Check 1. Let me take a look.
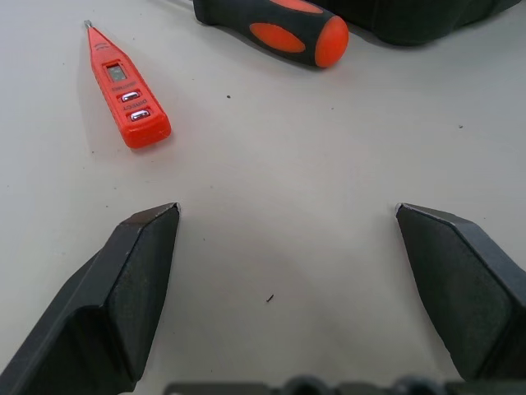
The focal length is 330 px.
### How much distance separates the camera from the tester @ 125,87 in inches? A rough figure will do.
5 inches

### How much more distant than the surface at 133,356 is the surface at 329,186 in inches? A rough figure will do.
2 inches

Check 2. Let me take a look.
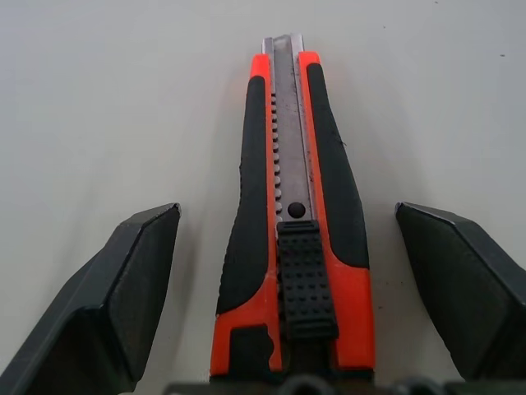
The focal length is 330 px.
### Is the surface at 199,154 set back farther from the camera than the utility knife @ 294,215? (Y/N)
Y

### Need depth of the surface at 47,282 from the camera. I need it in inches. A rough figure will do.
4 inches

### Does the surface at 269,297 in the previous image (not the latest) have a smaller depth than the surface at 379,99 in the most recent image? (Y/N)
Y

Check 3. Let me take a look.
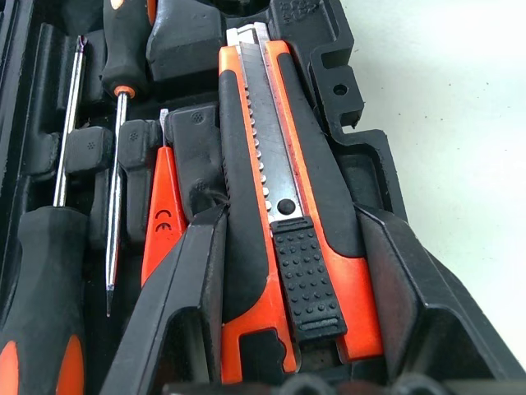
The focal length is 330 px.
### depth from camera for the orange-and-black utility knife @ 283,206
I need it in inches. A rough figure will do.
4 inches

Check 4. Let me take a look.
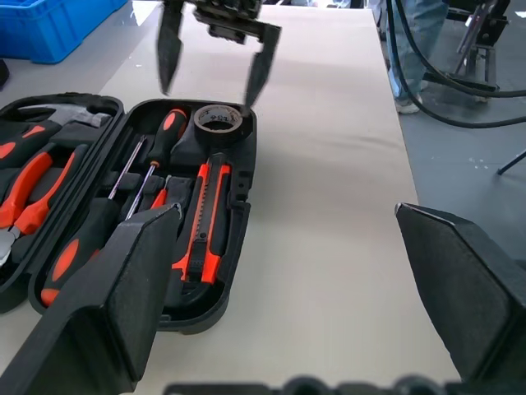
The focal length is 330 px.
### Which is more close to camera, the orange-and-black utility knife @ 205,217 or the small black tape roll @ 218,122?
the orange-and-black utility knife

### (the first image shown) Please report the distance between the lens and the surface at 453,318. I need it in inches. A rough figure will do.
3 inches

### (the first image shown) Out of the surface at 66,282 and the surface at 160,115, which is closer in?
the surface at 66,282

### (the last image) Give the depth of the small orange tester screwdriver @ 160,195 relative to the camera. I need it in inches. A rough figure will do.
11 inches

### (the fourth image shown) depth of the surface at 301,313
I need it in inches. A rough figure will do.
9 inches

